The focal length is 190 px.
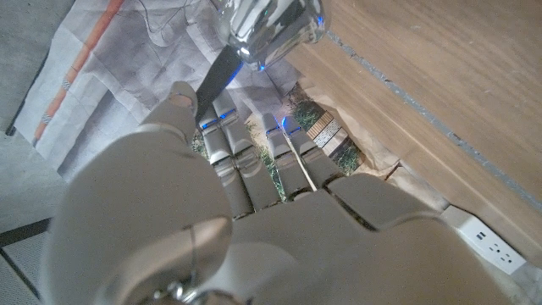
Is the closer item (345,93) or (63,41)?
(345,93)

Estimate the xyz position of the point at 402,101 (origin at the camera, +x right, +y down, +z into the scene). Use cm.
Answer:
(19.8, -7.5, 27.7)

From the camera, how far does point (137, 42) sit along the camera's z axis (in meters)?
0.627

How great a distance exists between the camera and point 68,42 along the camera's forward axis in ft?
2.200

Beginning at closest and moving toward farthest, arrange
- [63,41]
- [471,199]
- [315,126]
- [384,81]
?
[384,81], [471,199], [315,126], [63,41]

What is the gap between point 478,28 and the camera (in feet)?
0.445

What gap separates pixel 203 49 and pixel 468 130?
2.072 ft

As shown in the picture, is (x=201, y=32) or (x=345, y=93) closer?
(x=345, y=93)

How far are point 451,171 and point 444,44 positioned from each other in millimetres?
271

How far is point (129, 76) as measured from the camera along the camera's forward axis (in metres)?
0.633

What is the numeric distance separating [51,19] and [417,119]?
1112mm

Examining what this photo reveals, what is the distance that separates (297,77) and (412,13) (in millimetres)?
395

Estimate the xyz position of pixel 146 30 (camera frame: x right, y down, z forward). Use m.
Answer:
(-0.395, -0.379, 0.620)

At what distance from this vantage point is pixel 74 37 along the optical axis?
0.665 metres

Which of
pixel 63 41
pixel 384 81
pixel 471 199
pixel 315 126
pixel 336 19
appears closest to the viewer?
pixel 336 19

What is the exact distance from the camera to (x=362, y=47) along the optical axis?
0.244 m

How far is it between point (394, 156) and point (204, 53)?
612mm

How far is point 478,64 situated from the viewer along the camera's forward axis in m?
0.155

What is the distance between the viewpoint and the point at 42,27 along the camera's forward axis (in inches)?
25.89

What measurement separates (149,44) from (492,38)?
77.4cm

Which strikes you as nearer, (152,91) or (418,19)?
(418,19)

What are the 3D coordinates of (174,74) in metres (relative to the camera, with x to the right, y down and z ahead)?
(-0.299, -0.245, 0.618)

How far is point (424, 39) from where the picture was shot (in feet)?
0.567
